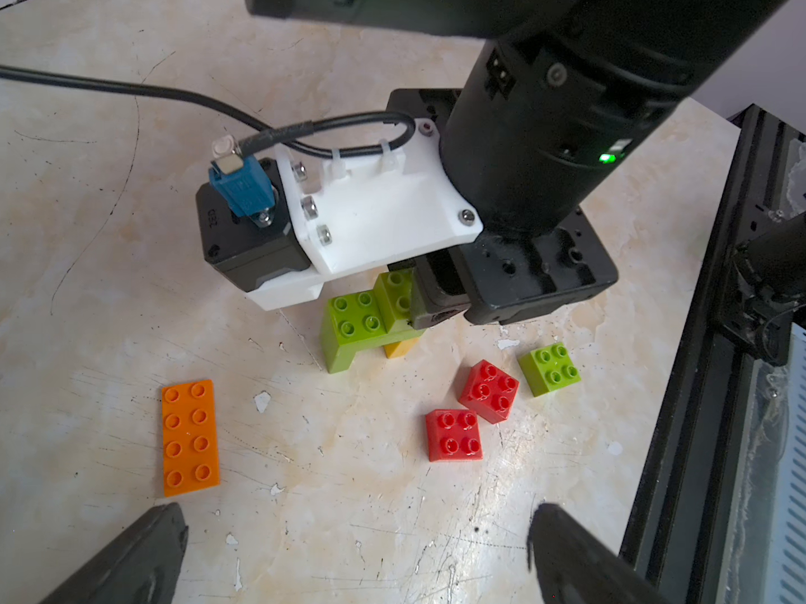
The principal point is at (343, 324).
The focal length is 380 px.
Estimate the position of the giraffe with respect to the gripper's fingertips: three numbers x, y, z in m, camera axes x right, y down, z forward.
0.003, -0.041, 0.138
